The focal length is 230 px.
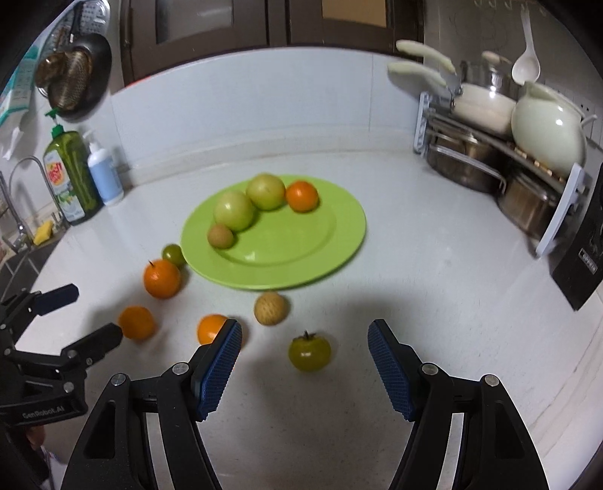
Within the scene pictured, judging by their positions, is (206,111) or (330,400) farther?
(206,111)

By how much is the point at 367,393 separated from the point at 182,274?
0.701 ft

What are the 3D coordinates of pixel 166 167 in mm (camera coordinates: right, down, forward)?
(-311, -207, 426)

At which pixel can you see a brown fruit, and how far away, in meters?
(269, 308), 0.173 meters

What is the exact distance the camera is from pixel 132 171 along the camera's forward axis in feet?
1.335

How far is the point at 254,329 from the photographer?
0.183m

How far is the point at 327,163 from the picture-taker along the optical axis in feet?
1.408

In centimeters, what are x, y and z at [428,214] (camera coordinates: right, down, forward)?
(18.0, -6.5, 30.0)

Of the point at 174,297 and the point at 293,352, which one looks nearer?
the point at 293,352

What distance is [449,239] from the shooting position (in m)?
0.259

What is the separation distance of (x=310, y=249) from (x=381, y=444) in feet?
0.625

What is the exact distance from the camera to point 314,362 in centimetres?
14.3

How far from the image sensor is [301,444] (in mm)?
117

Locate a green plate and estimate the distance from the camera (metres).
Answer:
[324, 241], 0.245 metres

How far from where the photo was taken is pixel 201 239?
246 millimetres

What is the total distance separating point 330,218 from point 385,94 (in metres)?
0.381

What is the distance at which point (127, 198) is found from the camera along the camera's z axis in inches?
15.32

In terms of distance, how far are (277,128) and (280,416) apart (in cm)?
49.6

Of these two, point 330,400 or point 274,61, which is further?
point 274,61
